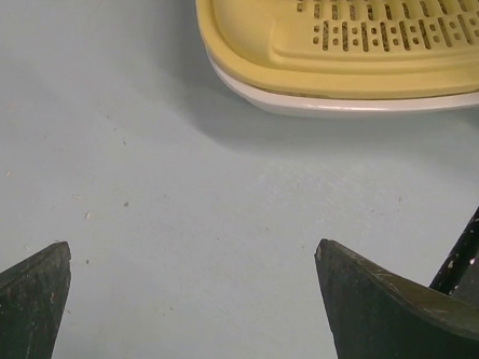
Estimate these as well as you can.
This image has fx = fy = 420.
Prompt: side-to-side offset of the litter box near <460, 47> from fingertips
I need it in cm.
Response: right: 17.0 cm

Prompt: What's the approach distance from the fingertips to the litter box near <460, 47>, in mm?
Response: ~164 mm

